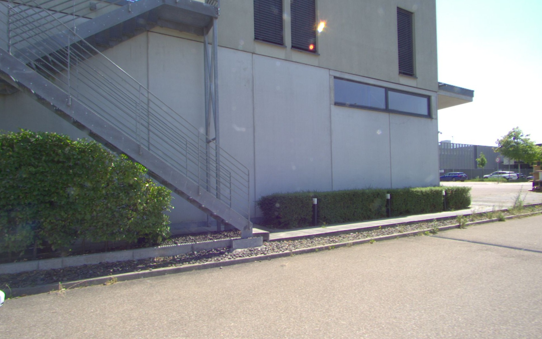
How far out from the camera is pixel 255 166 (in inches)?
341

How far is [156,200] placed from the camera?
17.2 feet

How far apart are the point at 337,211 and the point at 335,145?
2560 millimetres

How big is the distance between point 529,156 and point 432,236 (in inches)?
1662

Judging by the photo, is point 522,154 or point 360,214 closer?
point 360,214

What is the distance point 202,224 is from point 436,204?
8.22 meters

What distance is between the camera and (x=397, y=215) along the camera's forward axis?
32.1 feet

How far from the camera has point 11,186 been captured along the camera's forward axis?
13.8 ft

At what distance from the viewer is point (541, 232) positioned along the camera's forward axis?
782 cm

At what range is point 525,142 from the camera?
37461 millimetres

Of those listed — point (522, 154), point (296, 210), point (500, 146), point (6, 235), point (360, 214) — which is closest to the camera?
point (6, 235)

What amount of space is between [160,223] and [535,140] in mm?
47558

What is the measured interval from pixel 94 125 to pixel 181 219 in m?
3.40

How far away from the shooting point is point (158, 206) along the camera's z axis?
5196 millimetres

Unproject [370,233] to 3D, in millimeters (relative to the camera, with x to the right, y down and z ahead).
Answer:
(2535, 1555, 7548)

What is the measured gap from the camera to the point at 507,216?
9.93m

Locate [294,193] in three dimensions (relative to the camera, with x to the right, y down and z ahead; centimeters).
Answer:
(68, 68, 880)

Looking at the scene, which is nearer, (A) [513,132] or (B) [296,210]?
(B) [296,210]

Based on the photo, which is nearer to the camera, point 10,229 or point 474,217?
point 10,229

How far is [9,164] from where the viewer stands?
13.8ft

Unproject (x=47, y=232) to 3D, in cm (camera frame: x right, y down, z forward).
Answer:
(-339, 92, 445)

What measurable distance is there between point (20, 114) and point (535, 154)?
161 feet

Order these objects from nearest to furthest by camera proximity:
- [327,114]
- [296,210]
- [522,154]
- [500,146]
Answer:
[296,210] < [327,114] < [522,154] < [500,146]
